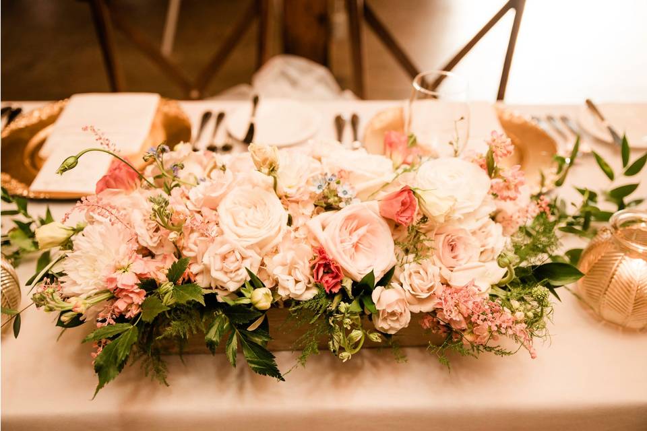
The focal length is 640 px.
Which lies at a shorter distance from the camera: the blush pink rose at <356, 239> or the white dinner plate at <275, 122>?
the blush pink rose
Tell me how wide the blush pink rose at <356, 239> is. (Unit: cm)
10.2 cm
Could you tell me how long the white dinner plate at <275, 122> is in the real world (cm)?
17.0 cm
